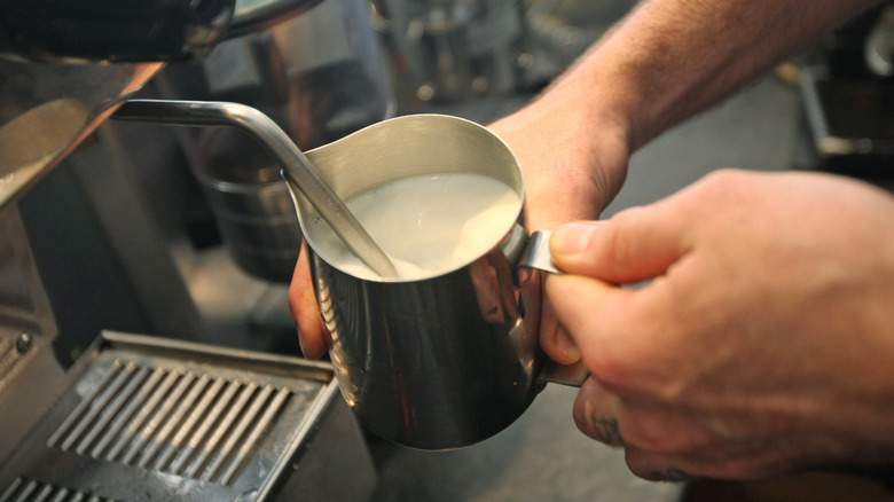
Query: Depth check: is the surface at 16,394 in front of the stainless steel milk pitcher at 439,319 from the camera's point of view?
a. Yes
b. No
Result: b. No
Query: Looking at this photo, what's the depth of the surface at 271,365?
a. 23.4 inches
b. 60.3 inches
c. 37.6 inches
Result: a. 23.4 inches
Query: How far is the surface at 167,18 from me, looking through this camera?
a. 8.5 inches
b. 23.3 inches
c. 11.9 inches
d. 16.6 inches
Result: d. 16.6 inches
Query: In this picture, how far from the camera is the surface at 789,337?
a. 15.1 inches
b. 4.4 inches
c. 8.1 inches
Result: a. 15.1 inches
